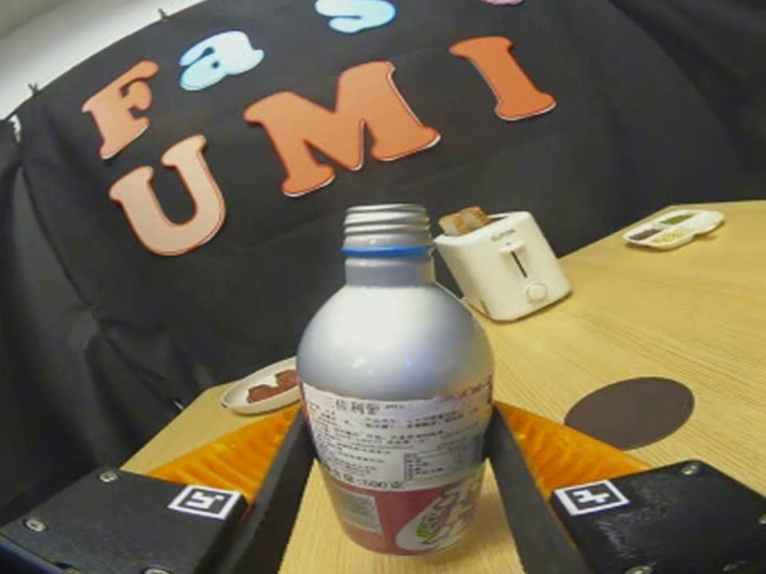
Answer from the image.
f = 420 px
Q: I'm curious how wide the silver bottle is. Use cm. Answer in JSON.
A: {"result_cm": 5.5}
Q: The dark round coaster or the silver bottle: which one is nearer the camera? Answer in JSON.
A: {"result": "silver bottle"}
